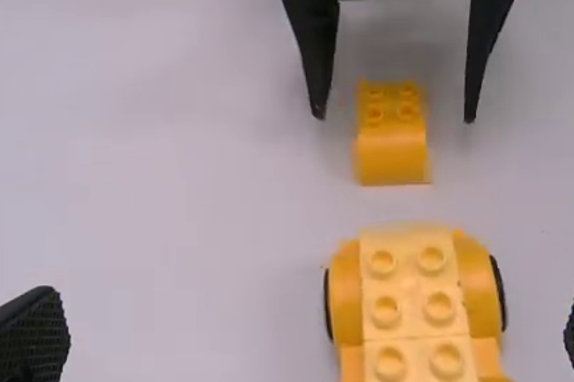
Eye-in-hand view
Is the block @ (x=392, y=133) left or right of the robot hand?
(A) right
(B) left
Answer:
(A) right
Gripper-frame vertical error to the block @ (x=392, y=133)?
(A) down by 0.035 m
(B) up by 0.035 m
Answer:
(A) down by 0.035 m
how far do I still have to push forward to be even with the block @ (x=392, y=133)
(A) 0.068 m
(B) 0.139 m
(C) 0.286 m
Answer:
(B) 0.139 m
